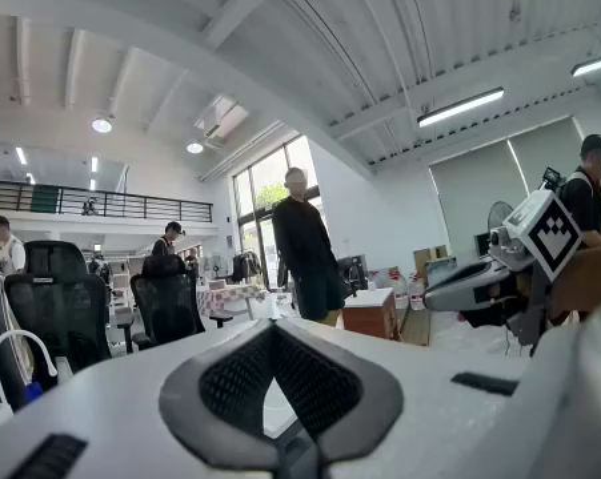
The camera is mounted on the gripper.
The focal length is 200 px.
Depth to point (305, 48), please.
1.3 m
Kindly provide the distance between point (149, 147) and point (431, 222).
8.6 m
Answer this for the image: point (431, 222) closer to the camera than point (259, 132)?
Yes
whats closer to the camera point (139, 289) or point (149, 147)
Point (139, 289)
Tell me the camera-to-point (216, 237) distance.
7.2 m
